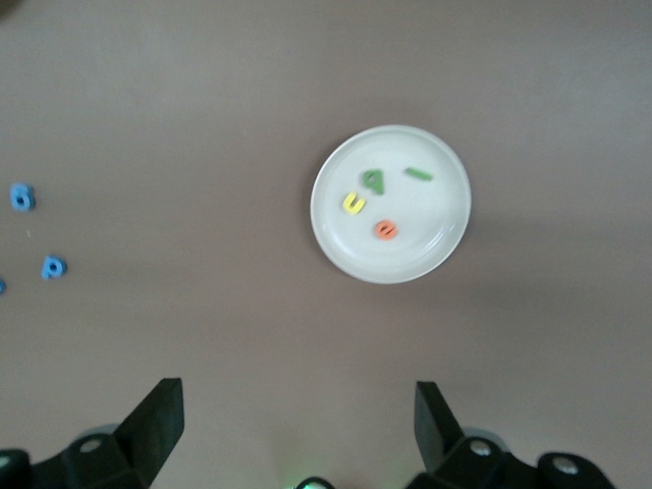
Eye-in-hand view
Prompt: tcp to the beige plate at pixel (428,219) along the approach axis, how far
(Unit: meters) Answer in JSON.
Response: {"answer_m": 0.356}

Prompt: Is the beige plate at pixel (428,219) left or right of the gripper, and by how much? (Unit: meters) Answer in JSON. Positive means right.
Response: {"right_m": 0.144}

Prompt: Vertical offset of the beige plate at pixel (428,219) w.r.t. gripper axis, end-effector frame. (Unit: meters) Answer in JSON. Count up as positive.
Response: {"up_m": 0.053}

